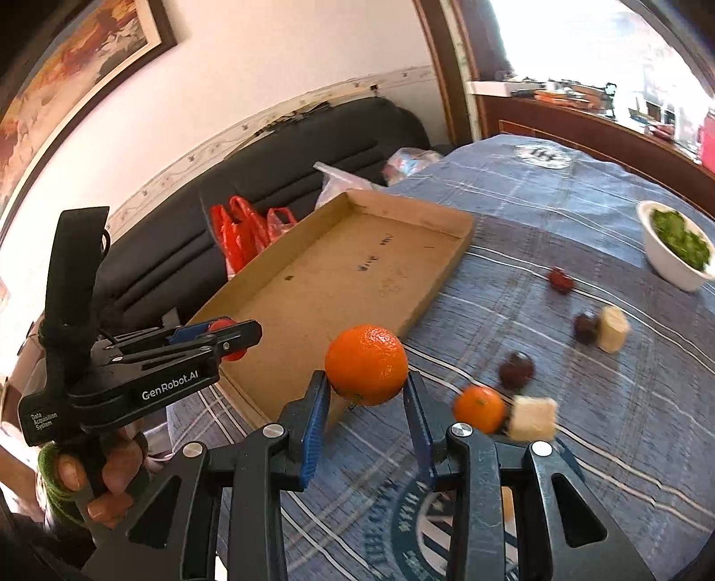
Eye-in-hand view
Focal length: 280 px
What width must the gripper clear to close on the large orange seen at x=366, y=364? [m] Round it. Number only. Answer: 0.03
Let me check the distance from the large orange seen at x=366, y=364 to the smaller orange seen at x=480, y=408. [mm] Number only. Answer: 99
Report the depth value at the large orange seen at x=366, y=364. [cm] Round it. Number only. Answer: 11
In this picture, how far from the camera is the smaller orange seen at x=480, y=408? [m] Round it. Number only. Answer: 0.16
